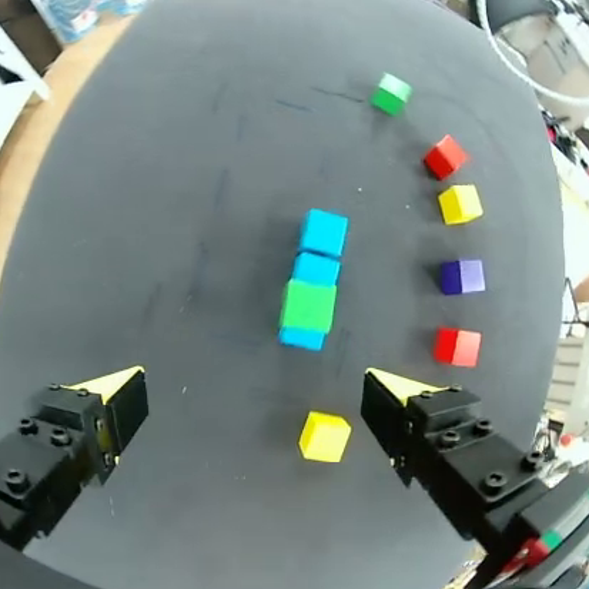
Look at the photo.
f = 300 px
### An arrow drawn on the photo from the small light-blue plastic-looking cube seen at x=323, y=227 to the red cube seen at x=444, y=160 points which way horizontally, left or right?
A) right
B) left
A) right

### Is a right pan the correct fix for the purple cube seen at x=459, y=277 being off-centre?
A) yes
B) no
A) yes

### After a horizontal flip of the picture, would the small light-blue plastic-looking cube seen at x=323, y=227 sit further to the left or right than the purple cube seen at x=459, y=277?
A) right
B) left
A) right

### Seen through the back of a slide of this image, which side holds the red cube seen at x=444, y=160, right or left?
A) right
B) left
B) left

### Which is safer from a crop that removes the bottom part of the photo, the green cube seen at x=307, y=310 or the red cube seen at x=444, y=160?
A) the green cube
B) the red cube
B) the red cube

